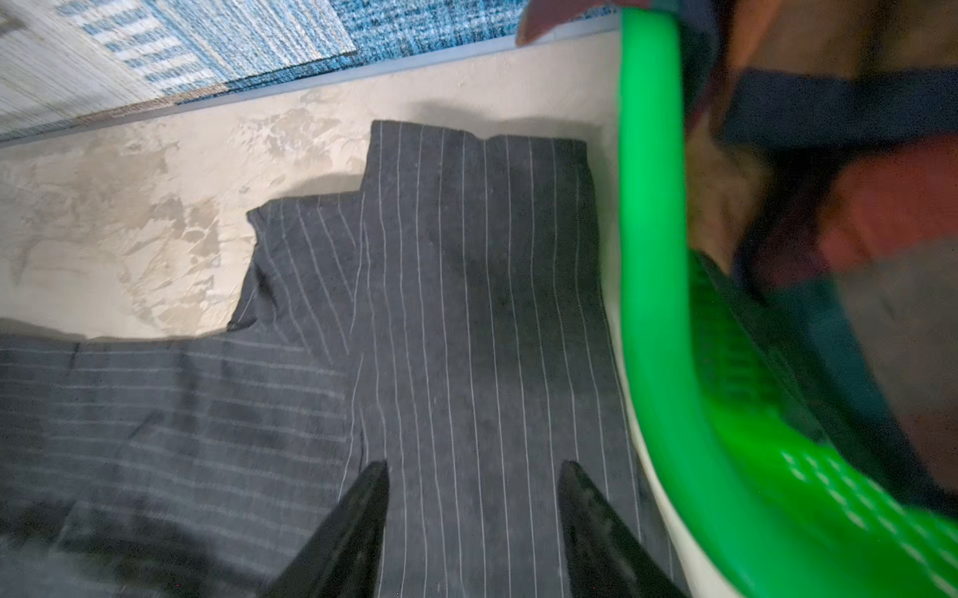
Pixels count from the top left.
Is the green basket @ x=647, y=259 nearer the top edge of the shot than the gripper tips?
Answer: yes
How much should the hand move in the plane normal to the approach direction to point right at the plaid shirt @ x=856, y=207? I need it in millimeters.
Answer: right 98 mm / up 68 mm
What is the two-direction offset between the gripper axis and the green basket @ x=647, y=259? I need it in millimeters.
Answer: right 44 mm / up 58 mm
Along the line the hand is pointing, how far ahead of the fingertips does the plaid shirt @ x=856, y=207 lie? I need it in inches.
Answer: 0.9 in
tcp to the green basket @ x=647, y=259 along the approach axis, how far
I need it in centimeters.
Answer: 1.5 cm
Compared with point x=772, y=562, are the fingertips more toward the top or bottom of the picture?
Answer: top
